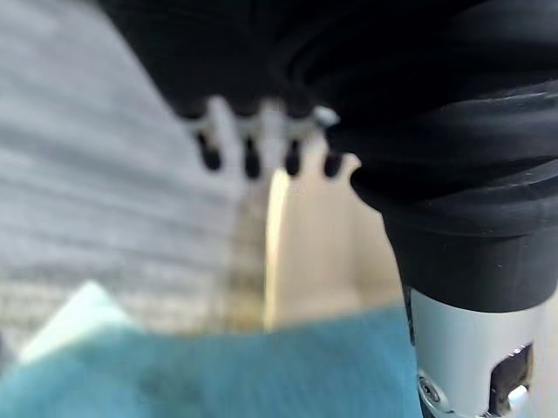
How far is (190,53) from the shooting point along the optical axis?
0.244ft

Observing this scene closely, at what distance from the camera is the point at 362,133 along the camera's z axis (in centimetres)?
6.3

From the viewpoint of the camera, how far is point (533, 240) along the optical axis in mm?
63

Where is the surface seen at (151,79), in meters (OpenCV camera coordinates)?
(-0.043, -0.046, 0.087)

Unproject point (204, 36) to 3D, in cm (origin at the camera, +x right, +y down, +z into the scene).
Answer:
(-2.0, -4.7, 6.8)

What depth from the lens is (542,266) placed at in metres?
0.067

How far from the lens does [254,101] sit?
95 mm

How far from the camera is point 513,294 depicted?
0.228 feet

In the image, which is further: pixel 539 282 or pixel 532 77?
pixel 539 282

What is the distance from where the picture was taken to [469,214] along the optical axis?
0.059 meters

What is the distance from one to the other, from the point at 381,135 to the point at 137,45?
0.069m

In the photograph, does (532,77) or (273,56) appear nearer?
(532,77)

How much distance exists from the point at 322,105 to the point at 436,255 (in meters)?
0.050

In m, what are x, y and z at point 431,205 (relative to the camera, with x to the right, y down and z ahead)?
(0.033, -0.004, 0.061)

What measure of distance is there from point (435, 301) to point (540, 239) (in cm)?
3.0

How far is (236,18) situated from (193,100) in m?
0.038

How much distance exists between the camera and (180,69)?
8.1cm

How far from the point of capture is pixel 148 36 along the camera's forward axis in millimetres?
70

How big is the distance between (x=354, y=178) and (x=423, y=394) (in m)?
0.087

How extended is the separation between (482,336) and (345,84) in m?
0.077
